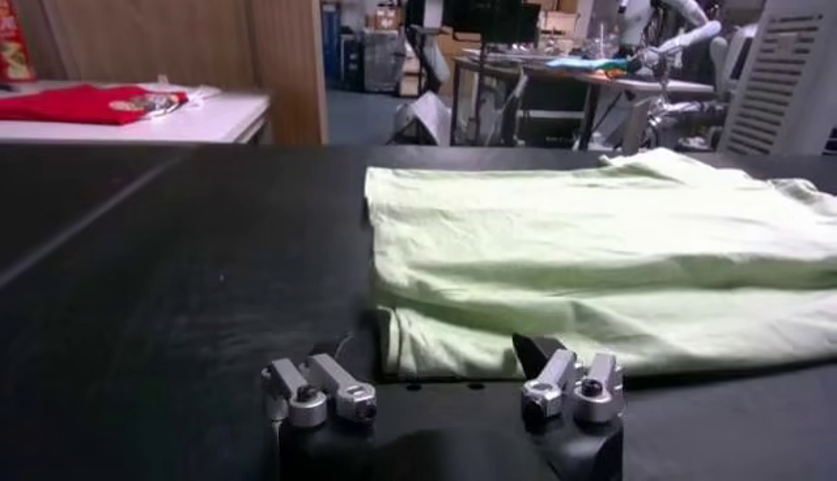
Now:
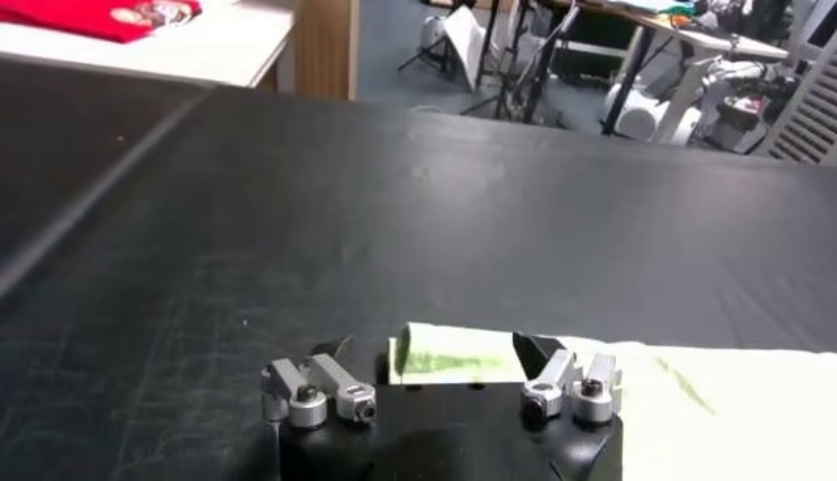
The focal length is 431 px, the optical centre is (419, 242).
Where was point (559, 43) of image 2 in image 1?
[520, 113]
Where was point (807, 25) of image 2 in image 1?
[726, 65]
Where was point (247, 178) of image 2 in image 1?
[226, 198]
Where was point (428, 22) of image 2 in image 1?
[399, 110]
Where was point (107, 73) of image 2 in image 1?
[105, 145]
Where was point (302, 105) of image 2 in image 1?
[274, 151]
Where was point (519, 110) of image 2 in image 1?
hidden
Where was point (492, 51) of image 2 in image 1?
[461, 127]
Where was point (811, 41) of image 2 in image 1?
[732, 76]
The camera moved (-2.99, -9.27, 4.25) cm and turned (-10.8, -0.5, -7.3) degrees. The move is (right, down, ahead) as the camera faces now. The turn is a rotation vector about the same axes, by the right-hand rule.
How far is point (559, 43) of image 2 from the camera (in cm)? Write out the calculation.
In image 1: (520, 113)
Lens distortion: small
Without the rotation = (520, 113) rotated by (10.8, 0.5, 7.3) degrees = (554, 34)
Shift in y = 34 - 43 = -9 px, too small to triangulate
Depth ≈ 353.5 cm
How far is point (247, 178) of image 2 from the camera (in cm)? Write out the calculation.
In image 1: (226, 198)
Lens distortion: small
Without the rotation = (226, 198) rotated by (10.8, 0.5, 7.3) degrees = (235, 88)
Shift in y = 88 - 178 = -90 px
Pixels from centre = 88 - 242 = -154 px
Depth = (focal length · move down - pixels from centre · move ahead) / shift = (431 · (-9.27) - (-154) · 4.25) / (-90) = (-3995.37 - (-654.5)) / (-90) = -3340.87 / (-90) = 37.1 cm
